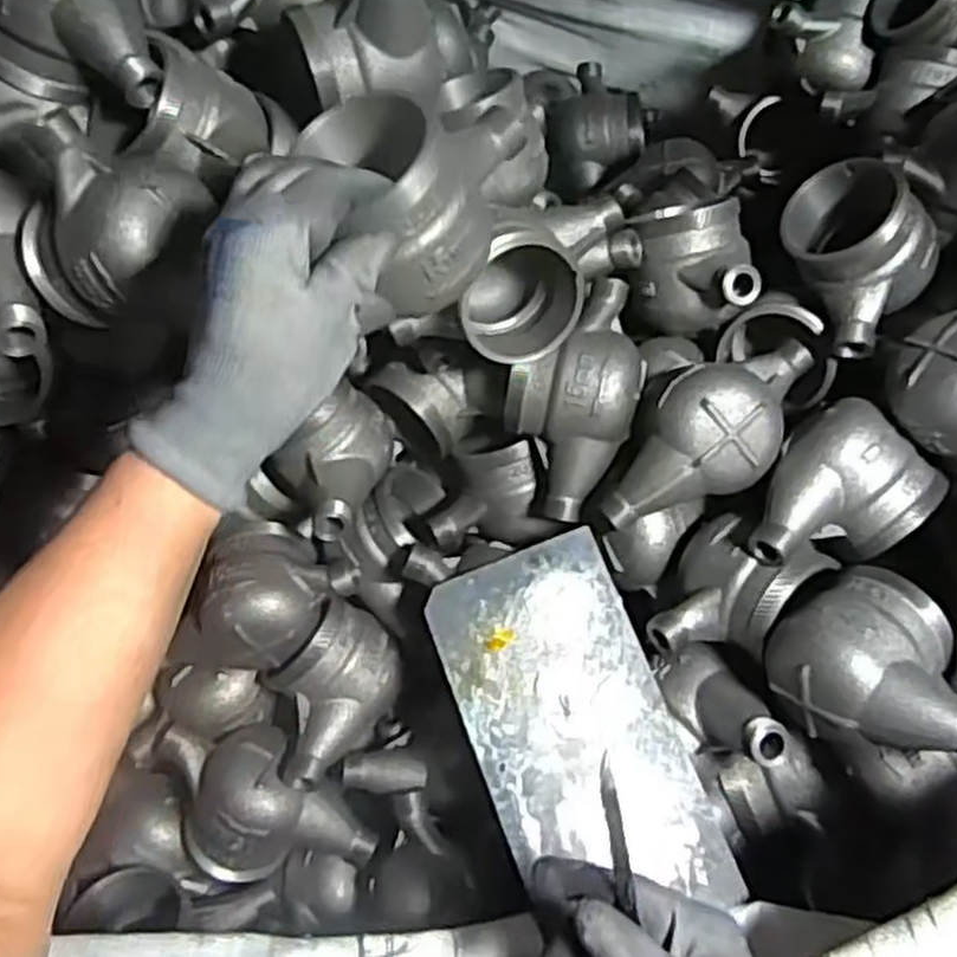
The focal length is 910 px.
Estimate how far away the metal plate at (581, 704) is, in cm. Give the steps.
Edge pixels: (571, 529), (727, 907)
Real size ≈ 25.6 cm
Size in pixels = √((727 − 571)² + (907 − 529)²) = 409 px
Depth = focal length × real size ÷ size in pixels = 910 × 25.6 ÷ 409 = 57.0 cm
